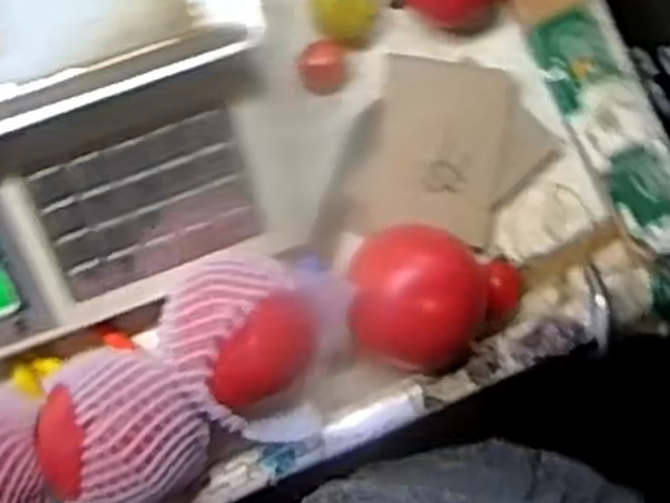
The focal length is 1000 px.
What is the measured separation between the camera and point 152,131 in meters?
0.517

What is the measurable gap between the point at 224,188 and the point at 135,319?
0.098m

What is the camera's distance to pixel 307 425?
563mm

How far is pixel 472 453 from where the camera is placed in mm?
643

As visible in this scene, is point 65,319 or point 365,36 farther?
point 365,36

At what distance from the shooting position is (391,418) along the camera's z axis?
57.1 cm

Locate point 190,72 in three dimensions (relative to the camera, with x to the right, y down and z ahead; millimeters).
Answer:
(-74, -90, 503)

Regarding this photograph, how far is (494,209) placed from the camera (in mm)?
608

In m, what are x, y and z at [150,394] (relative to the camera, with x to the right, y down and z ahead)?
(-0.096, 0.074, 0.508)

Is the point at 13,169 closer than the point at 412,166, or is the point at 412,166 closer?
the point at 13,169

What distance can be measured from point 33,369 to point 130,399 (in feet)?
0.312

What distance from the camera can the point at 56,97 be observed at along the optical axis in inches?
19.12

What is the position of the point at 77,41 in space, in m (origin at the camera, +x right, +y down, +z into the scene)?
(-0.127, -0.103, 0.485)

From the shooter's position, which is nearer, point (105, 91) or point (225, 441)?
point (105, 91)

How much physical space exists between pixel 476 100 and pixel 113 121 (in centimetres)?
22.3

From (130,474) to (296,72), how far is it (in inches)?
10.38

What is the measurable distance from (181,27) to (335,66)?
0.137 metres

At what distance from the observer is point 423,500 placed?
1.588 feet

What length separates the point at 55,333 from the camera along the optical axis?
0.544 m

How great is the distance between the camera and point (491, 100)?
60.9 centimetres

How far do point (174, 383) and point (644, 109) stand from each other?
33.2 cm
